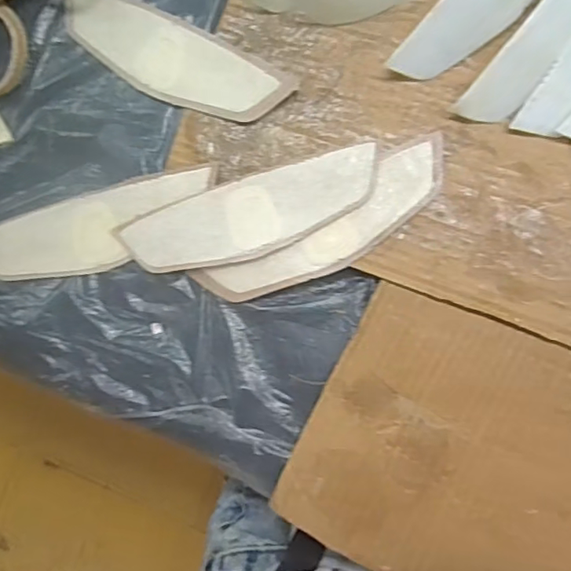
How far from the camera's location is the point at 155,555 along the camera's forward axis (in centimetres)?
113.8

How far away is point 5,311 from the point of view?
1.204ft

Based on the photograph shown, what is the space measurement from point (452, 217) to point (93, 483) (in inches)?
40.93

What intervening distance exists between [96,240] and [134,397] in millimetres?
107

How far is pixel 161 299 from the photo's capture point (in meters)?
0.36

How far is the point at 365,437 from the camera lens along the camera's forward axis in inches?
13.52

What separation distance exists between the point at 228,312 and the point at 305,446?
96mm

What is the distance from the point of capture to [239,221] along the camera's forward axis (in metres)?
0.35

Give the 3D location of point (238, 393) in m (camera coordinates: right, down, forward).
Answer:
(-0.030, 0.069, 0.354)

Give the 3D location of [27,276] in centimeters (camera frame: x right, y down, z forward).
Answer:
(-17.7, -0.7, 37.0)

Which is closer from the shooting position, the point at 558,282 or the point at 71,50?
the point at 558,282

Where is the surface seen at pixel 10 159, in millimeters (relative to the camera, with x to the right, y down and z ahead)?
(-194, -89, 374)

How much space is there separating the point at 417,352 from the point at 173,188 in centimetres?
18.8

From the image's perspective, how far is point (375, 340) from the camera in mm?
342

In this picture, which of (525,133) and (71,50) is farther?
(71,50)

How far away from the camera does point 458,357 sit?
1.108 ft

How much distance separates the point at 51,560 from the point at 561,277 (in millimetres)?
1162

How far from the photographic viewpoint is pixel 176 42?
352 mm

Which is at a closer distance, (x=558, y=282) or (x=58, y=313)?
(x=558, y=282)

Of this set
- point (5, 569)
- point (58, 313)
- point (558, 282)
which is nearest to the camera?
point (558, 282)

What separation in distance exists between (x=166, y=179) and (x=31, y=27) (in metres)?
0.15

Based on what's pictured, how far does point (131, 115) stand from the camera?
0.36 m

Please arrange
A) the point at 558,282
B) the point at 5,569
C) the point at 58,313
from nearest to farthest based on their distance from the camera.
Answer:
the point at 558,282, the point at 58,313, the point at 5,569
